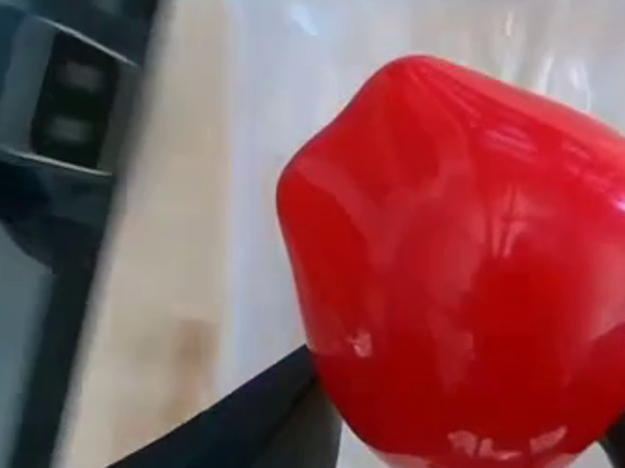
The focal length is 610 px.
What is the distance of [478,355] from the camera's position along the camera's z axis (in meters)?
0.068

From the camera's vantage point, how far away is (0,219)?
264 mm

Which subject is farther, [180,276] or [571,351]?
[180,276]

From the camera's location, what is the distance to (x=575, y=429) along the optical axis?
0.222 feet

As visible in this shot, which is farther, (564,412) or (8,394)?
(8,394)

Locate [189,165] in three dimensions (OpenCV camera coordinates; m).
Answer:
(-0.044, -0.026, 0.240)

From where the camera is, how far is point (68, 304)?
253 mm

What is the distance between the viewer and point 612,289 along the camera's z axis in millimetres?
65

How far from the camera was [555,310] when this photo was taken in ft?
0.213

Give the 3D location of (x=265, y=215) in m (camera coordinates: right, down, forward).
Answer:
(-0.016, -0.007, 0.230)

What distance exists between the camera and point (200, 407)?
23.3 centimetres

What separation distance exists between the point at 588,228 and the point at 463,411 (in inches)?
1.04

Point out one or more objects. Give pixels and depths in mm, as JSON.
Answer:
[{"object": "red produce", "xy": [495, 271], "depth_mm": 67}]

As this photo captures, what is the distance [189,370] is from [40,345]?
0.063 metres

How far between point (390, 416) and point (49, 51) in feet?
0.566

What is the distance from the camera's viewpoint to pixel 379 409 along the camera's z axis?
7.6cm

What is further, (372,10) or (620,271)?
(372,10)

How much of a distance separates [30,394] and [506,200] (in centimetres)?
23.7
